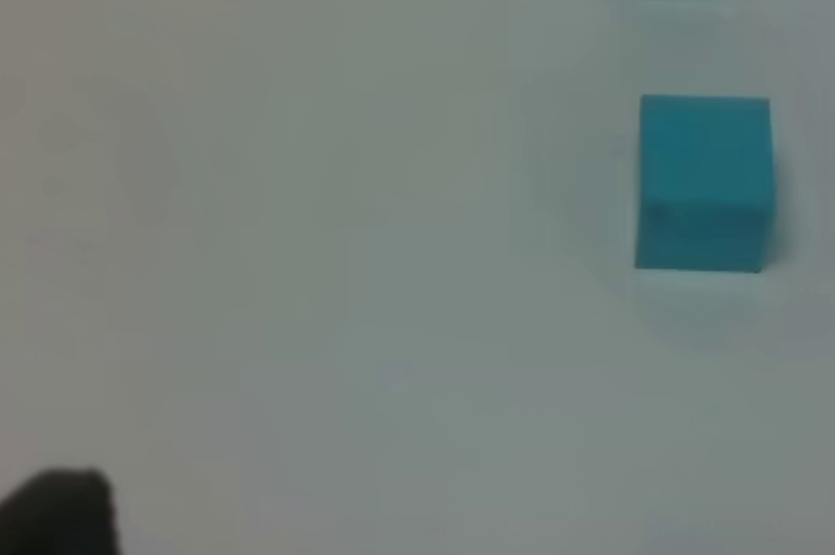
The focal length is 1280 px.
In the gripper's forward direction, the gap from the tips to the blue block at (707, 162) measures 255 millimetres.
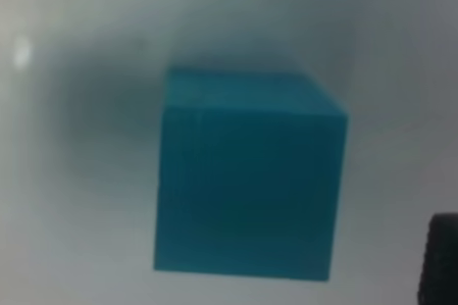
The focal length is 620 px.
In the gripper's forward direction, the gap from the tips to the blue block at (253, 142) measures 19 millimetres.
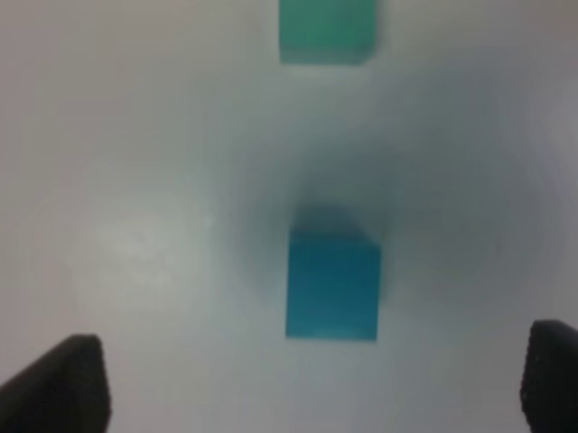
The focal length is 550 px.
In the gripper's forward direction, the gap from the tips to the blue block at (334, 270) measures 109 millimetres.
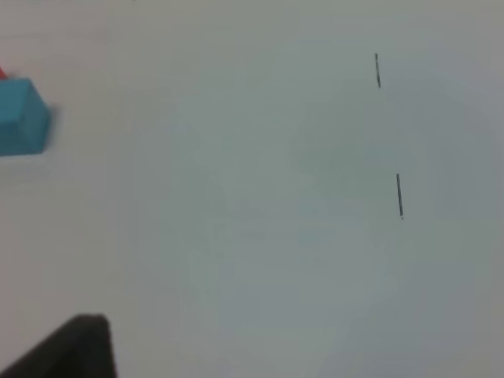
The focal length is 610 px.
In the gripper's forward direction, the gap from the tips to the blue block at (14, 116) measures 313 millimetres.
